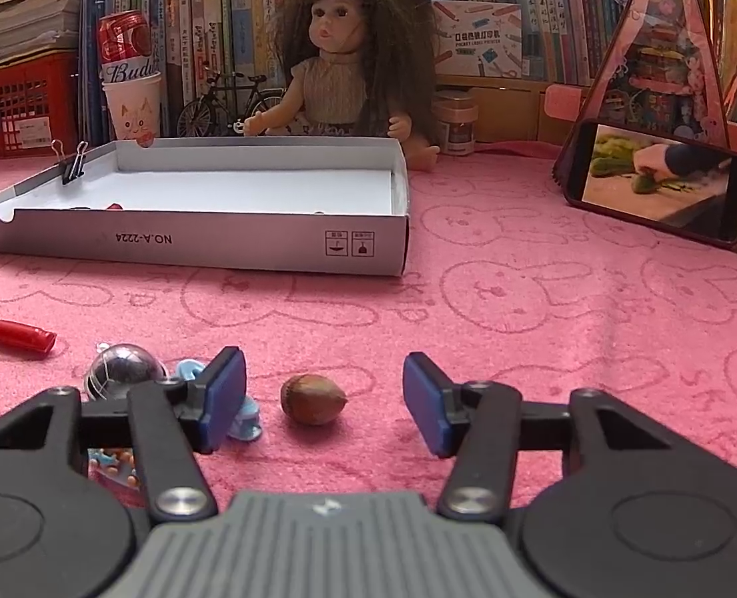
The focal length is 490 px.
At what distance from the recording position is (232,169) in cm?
47.4

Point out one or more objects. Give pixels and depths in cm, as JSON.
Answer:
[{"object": "phone", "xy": [662, 189], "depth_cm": 36.0}, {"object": "doll", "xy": [342, 62], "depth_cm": 49.5}, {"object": "toy bicycle", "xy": [229, 105], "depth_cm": 60.6}, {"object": "black binder clip", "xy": [72, 169], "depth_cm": 38.4}, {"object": "paper cup", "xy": [129, 89], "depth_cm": 51.2}, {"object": "brown nut", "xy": [313, 400], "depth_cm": 16.9}]

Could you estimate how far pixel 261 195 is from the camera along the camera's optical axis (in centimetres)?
40.2

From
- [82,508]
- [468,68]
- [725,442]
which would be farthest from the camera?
[468,68]

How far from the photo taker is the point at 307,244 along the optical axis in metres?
0.270

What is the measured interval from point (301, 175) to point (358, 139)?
6.6cm

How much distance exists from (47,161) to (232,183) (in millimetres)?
337

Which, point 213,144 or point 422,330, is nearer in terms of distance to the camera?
point 422,330

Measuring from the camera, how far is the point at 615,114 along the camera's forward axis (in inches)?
15.59

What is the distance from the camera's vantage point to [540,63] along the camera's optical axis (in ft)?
1.837

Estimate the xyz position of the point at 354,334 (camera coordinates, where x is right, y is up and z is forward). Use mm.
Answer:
(-6, -16, 231)

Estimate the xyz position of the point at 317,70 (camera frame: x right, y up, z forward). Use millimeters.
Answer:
(-54, 254, 511)

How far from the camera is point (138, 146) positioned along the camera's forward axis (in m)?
0.468

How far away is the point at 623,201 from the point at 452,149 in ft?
0.763

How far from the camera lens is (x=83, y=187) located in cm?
40.8

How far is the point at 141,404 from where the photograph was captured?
0.083m

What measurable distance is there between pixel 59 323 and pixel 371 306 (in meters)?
0.162

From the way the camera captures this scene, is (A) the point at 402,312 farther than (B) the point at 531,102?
No
